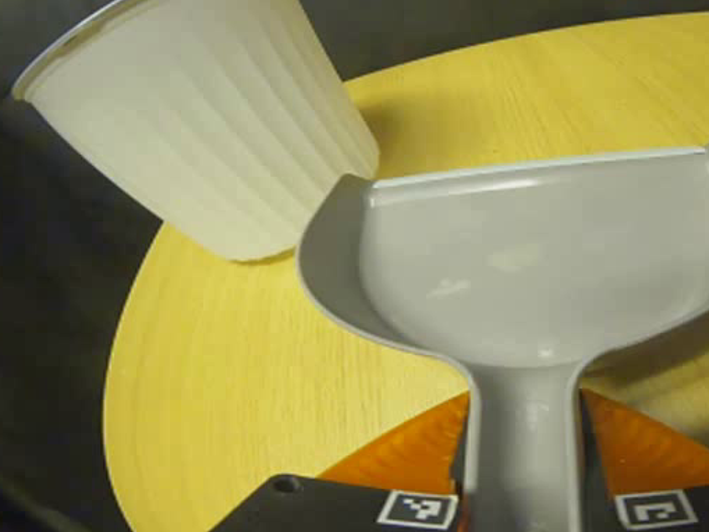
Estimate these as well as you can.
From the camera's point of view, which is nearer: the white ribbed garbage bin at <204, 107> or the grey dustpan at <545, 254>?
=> grey dustpan
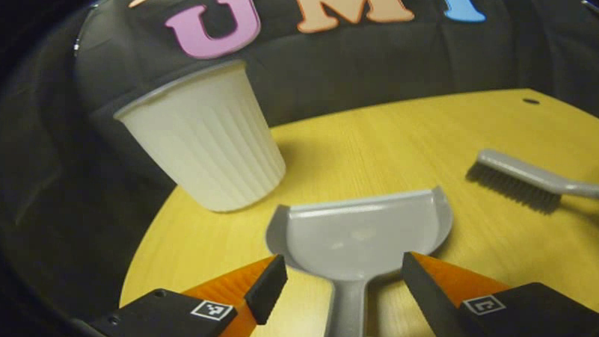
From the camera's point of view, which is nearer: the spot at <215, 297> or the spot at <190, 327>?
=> spot at <190, 327>
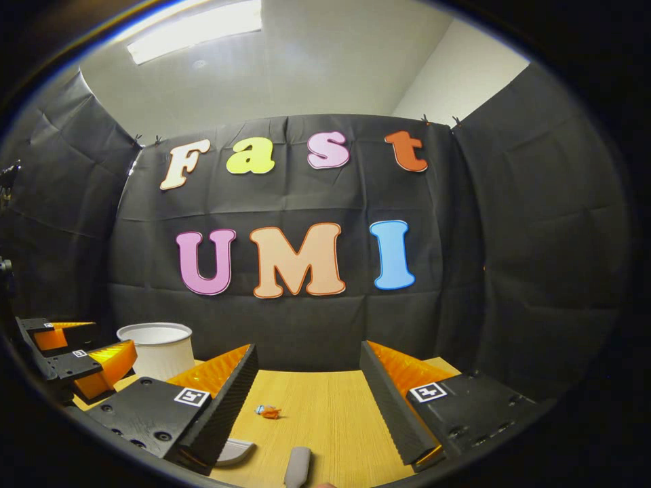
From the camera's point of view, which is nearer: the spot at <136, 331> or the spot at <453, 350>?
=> spot at <136, 331>
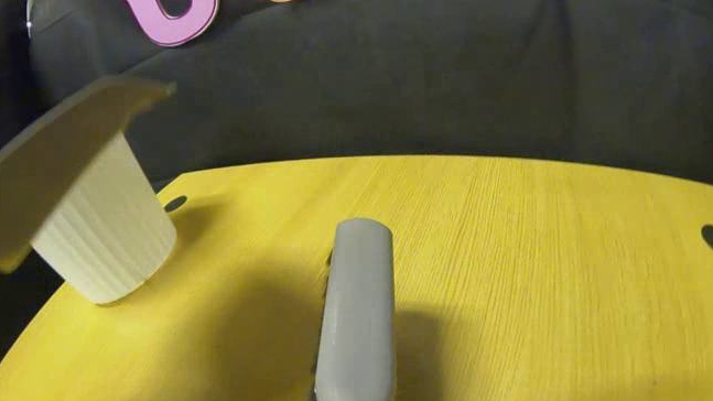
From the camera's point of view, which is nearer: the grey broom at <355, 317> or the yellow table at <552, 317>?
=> grey broom
